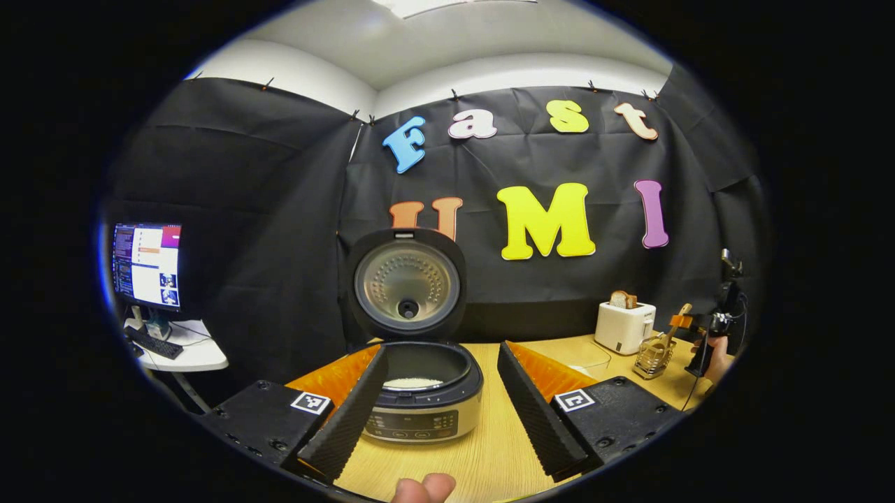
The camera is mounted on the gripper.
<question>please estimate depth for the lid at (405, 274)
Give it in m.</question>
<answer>0.401 m.</answer>
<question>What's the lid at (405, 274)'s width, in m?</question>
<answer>0.218 m.</answer>
